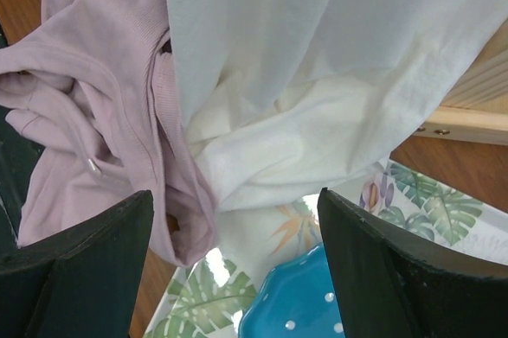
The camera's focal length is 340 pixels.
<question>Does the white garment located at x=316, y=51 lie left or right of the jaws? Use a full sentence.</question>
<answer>Relative to the gripper, the white garment located at x=316, y=51 is on the right.</answer>
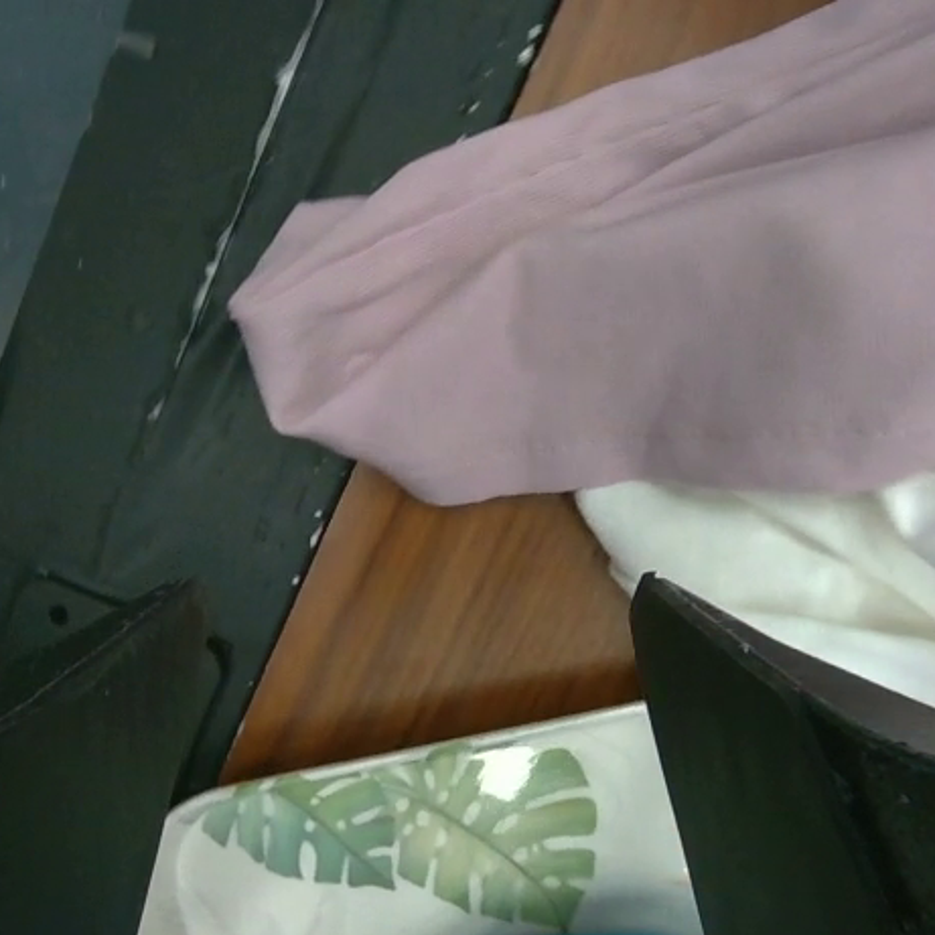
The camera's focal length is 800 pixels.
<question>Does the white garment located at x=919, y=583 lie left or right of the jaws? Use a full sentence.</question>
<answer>Relative to the gripper, the white garment located at x=919, y=583 is on the right.</answer>
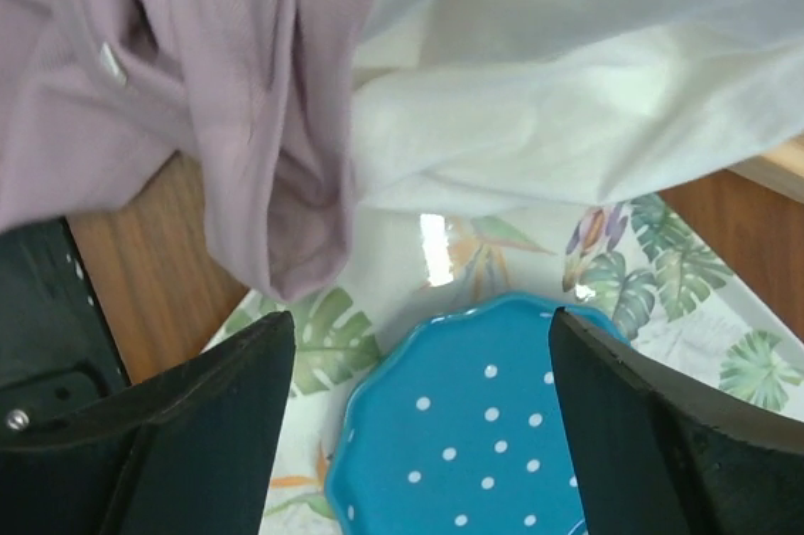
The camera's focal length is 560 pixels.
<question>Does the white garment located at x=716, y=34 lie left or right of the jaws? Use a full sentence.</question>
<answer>Relative to the gripper, the white garment located at x=716, y=34 is on the right.</answer>
